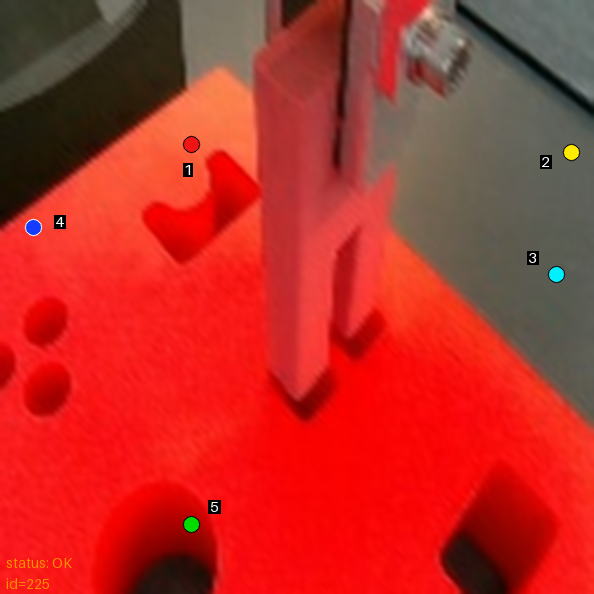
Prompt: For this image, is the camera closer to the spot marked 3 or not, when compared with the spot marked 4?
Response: no

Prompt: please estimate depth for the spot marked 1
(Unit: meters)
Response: 0.25 m

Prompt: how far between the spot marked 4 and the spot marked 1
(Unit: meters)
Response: 0.07 m

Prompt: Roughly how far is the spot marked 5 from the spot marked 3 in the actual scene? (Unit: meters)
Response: 0.19 m

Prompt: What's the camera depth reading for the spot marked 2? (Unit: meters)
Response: 0.33 m

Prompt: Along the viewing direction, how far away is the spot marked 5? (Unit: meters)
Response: 0.20 m

